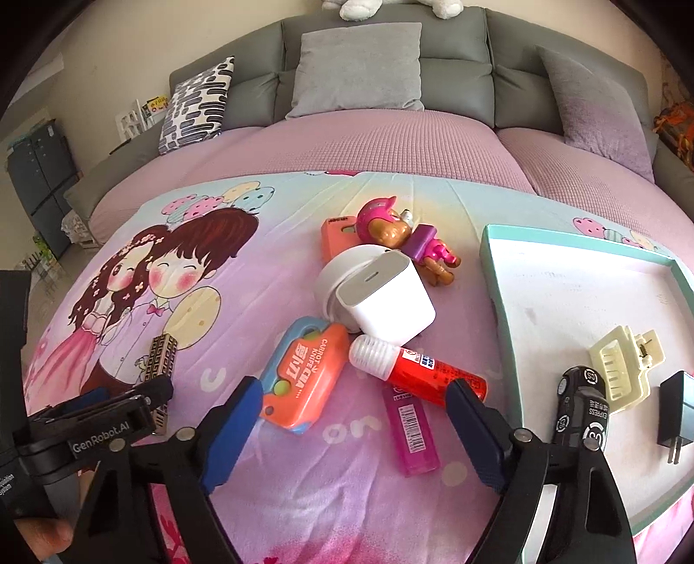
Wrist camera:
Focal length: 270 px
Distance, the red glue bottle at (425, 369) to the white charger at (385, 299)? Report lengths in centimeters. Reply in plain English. They're about 4.0 cm apart.
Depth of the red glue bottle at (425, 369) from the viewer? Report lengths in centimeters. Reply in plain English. Looks like 12.5 cm.
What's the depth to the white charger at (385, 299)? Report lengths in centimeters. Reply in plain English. Estimated at 13.1 cm.
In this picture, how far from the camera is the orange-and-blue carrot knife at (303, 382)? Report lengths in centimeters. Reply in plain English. 13.6 cm, roughly.
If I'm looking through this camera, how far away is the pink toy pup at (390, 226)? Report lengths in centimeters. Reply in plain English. The camera is 17.0 cm from the pink toy pup at (390, 226).
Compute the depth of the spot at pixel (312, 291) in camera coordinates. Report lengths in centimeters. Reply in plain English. I'd say 19.8 cm.
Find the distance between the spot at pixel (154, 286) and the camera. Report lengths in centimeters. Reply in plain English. About 23.0 cm.
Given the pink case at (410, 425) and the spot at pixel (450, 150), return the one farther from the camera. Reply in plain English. The spot at pixel (450, 150), by depth.
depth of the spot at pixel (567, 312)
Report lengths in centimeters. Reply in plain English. It's about 15.3 cm away.
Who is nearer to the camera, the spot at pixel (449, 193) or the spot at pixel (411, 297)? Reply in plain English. The spot at pixel (411, 297), by the look of it.
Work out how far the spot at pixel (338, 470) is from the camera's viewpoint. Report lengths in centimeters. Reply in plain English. Around 12.2 cm.
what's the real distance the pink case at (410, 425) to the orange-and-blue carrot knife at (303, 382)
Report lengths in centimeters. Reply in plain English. They're about 6.1 cm apart.
